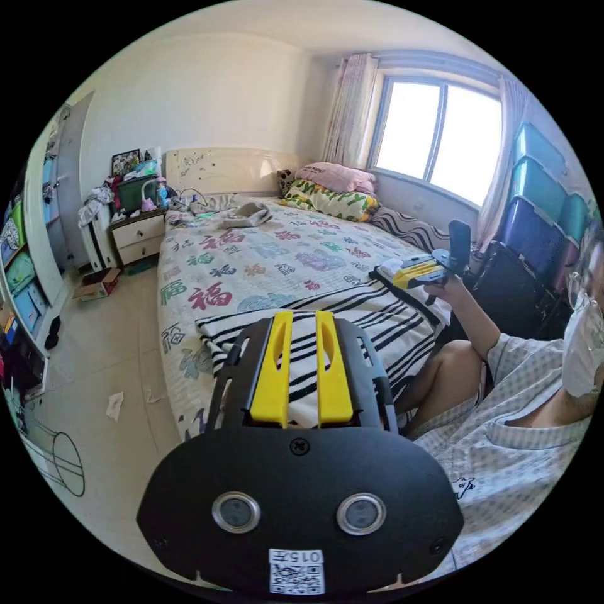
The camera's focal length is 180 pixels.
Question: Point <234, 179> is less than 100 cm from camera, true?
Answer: No

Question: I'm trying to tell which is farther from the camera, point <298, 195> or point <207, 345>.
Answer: point <298, 195>

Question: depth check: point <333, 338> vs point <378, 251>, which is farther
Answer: point <378, 251>

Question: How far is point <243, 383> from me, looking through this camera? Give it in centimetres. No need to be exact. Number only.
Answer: 7

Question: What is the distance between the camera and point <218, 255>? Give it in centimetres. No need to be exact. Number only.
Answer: 60

